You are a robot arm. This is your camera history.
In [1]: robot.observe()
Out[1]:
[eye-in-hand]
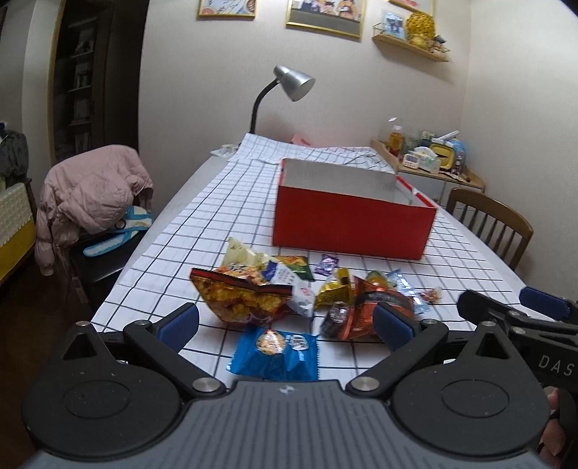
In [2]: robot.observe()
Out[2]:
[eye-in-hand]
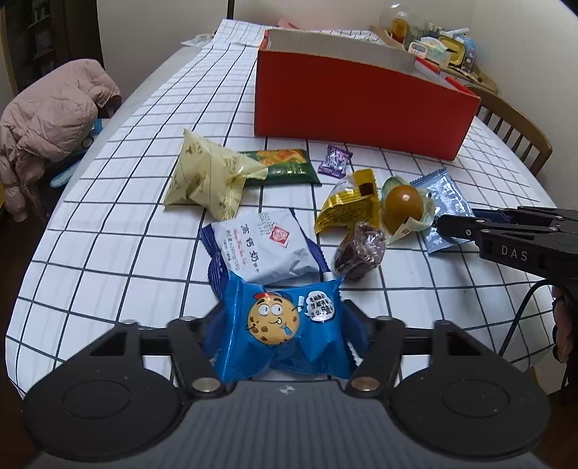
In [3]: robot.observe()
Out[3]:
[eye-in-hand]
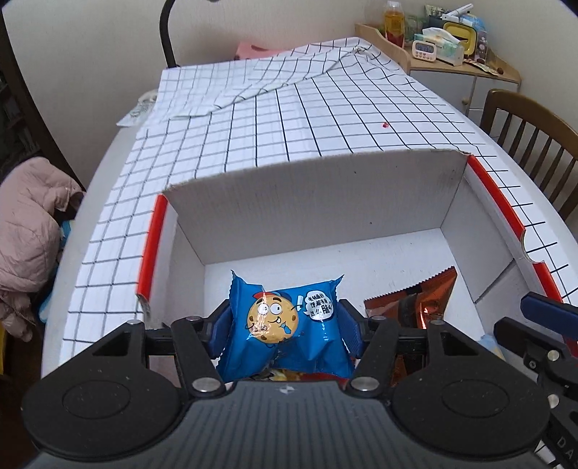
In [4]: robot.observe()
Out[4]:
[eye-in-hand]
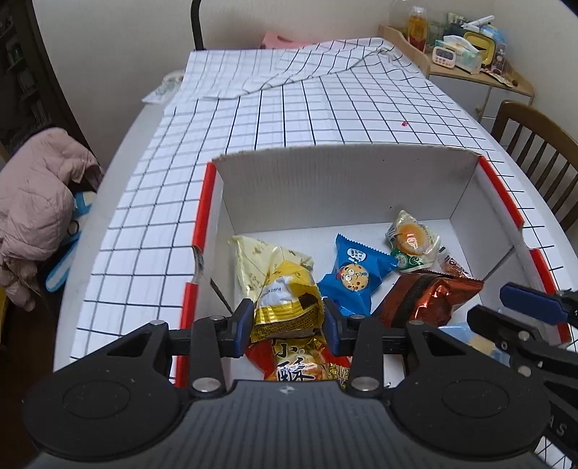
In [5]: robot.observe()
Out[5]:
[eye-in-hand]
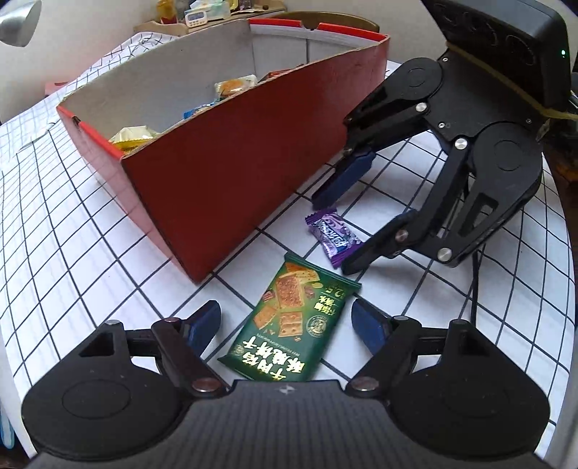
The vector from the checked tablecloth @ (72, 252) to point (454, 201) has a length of 304 mm.
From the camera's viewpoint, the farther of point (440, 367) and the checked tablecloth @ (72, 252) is the checked tablecloth @ (72, 252).
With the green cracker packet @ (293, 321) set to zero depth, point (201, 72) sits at 141 mm.
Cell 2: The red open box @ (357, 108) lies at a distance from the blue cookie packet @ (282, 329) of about 253 mm.
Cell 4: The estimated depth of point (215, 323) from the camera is 102 mm.
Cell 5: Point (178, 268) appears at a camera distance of 183 mm.
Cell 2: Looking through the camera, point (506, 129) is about 814 mm away.
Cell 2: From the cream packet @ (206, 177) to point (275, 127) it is 134 mm.
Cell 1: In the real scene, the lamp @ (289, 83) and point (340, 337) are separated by 1014 mm, point to point.
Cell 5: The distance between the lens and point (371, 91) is 227 mm.
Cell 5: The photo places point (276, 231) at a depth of 199 mm.
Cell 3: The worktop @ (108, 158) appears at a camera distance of 476 mm.
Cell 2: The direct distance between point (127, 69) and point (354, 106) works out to 1244 mm.
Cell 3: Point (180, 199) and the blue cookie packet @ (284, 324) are 144 mm apart.
